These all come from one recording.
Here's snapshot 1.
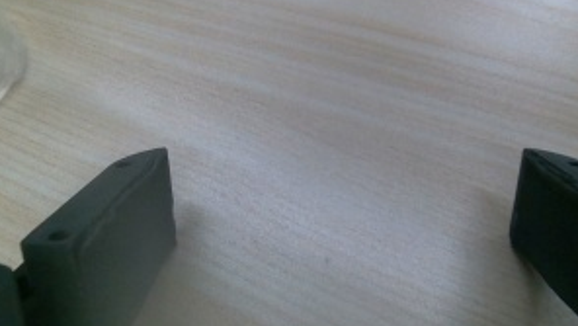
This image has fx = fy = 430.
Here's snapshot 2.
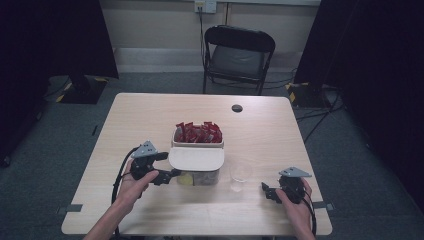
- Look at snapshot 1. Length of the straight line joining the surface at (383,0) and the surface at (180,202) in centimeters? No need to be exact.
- 10 cm
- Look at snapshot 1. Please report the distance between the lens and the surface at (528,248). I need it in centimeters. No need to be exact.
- 9 cm
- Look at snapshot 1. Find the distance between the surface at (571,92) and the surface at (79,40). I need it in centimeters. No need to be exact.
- 17 cm
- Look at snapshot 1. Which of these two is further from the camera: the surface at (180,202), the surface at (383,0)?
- the surface at (383,0)
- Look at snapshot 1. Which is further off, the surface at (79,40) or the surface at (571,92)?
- the surface at (79,40)
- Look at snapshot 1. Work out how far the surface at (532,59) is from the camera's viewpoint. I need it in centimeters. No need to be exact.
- 14 cm
